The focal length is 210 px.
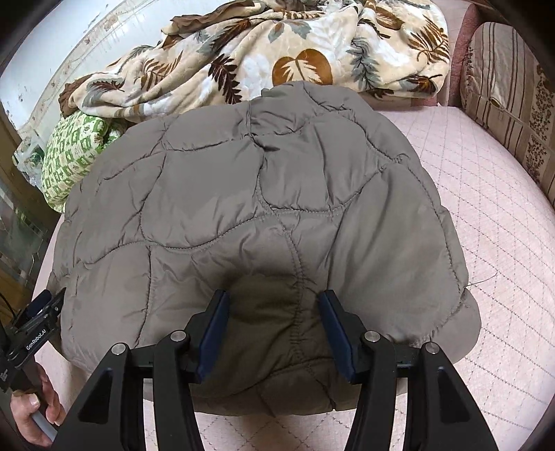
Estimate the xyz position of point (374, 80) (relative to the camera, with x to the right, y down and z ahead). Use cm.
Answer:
(17.6, -27.6, 26.5)

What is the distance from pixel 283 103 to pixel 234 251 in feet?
0.512

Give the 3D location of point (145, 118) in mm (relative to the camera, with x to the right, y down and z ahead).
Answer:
(-260, -243, 322)

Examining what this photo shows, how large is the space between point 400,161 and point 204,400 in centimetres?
20.0

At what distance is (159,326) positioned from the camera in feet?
0.334

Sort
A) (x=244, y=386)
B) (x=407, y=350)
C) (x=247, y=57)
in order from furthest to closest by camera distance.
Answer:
(x=247, y=57)
(x=244, y=386)
(x=407, y=350)

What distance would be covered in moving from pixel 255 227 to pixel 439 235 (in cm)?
11.4

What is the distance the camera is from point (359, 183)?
0.129 metres

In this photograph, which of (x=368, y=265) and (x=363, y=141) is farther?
(x=363, y=141)

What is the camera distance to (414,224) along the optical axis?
104mm

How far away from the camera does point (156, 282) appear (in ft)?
0.382

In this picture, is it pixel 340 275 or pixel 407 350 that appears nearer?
pixel 407 350

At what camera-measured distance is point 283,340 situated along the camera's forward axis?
0.337 ft

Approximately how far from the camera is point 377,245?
0.355 feet

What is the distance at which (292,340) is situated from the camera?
10.2 centimetres

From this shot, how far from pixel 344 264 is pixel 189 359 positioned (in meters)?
0.090

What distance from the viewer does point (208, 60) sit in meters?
0.295
